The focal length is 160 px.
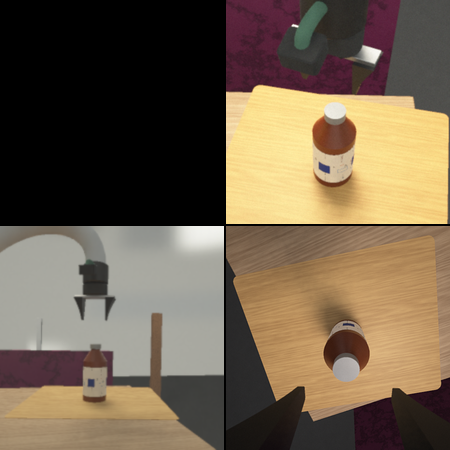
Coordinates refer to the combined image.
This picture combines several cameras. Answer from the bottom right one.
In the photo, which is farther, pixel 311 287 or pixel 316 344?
pixel 316 344

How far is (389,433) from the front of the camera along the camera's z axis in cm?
66.0

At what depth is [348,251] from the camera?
285 millimetres

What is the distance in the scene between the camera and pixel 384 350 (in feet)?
1.077

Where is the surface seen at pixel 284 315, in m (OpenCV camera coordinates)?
(-0.103, -0.045, 0.322)

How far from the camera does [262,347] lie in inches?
13.52

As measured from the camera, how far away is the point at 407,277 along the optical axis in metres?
0.288

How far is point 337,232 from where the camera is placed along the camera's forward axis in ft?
0.913

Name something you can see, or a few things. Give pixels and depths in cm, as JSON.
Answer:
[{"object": "bottle", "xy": [346, 350], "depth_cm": 19.4}]

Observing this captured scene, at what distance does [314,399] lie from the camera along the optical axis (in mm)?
370

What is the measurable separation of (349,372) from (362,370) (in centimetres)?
17.2

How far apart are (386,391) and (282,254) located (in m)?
0.342

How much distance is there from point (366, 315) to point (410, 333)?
0.096 meters

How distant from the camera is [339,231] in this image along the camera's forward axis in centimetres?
27.8

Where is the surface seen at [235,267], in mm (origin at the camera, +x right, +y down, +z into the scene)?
(-185, -127, 306)

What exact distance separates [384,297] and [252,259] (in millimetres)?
248
